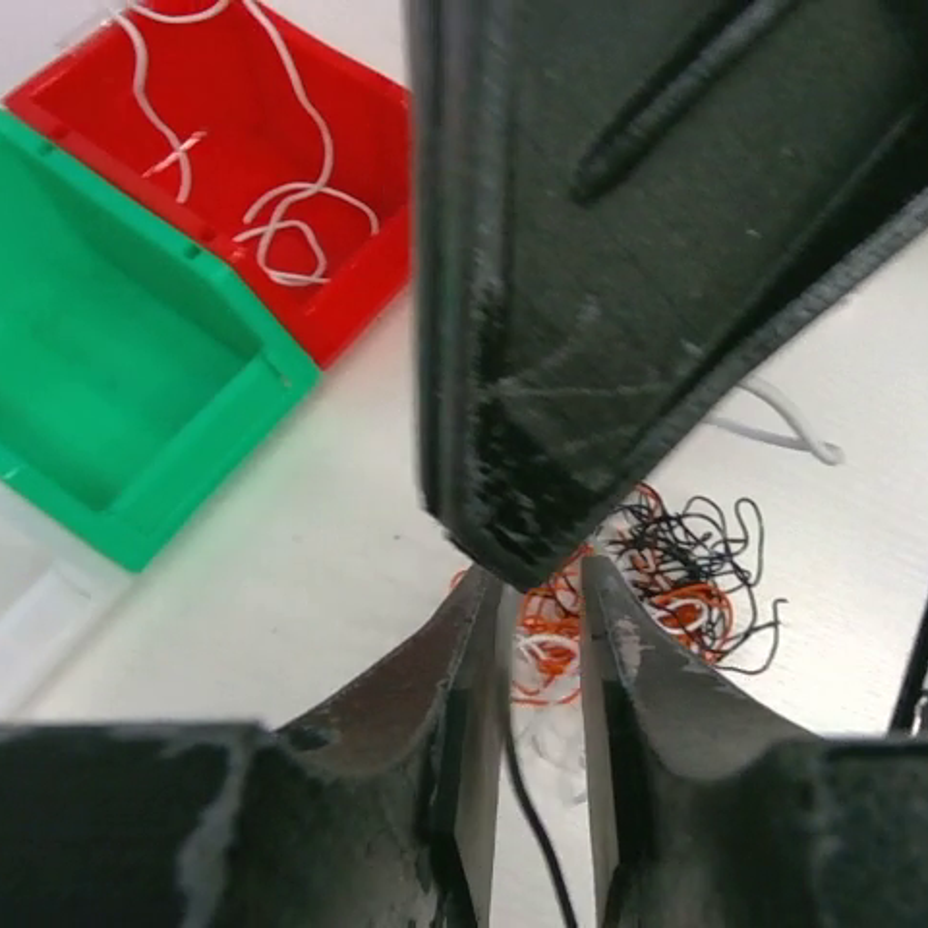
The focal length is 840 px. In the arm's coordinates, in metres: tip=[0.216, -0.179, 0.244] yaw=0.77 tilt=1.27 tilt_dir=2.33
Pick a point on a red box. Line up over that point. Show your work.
Red box: at (217, 78)
Where the gripper would land: (541, 570)
Offset right in the picture ≈ -0.172 m
Offset up in the picture ≈ 0.327 m
Picture right, in the arm's axes = (cos(yaw), sin(yaw)) = (cos(0.77), sin(0.77)) = (0.718, 0.696)
Picture up, in the arm's axes = (-sin(yaw), cos(yaw)) = (-0.696, 0.718)
Move = offset right * picture right + offset up * picture up = -0.172 * (0.718, 0.696) + 0.327 * (-0.696, 0.718) = (-0.351, 0.115) m
Target = tip + move = (0.216, -0.179) + (-0.351, 0.115) = (-0.135, -0.064) m
Length of the move = sqrt((-0.351)^2 + 0.115^2) = 0.369 m
Lined up already (within 0.02 m)? 0.369 >= 0.02, so no
